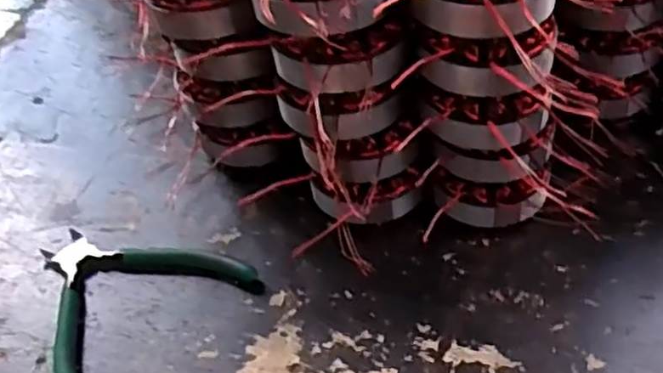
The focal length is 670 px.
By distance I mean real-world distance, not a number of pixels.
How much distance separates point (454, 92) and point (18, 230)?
1.111 feet

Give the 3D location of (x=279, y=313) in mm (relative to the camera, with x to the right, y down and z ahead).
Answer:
(-32, 84, 454)

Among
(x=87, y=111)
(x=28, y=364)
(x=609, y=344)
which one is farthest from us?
(x=87, y=111)

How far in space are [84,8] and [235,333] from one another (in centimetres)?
43.0

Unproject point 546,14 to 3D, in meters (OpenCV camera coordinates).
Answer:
(0.124, -0.099, 0.374)

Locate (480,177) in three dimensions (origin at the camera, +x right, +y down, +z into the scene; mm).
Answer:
(103, -6, 450)

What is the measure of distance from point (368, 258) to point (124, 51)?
369mm

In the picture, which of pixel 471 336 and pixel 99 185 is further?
pixel 99 185

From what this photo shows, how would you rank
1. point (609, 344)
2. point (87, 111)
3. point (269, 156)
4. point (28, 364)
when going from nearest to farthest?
point (609, 344) → point (28, 364) → point (269, 156) → point (87, 111)

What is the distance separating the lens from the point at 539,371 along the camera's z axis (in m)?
0.394

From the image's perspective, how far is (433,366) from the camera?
40.9 centimetres

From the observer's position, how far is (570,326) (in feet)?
1.355

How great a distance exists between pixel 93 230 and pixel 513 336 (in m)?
0.313

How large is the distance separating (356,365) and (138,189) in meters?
0.238

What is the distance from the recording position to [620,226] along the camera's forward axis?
463 millimetres

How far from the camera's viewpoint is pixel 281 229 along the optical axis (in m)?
0.505

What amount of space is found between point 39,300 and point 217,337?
0.410 feet

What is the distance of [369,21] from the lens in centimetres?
39.0

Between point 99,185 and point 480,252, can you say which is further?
point 99,185

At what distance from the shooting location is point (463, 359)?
0.408 metres

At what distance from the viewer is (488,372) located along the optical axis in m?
0.399

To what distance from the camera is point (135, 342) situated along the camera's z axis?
448mm

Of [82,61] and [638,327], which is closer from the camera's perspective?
[638,327]
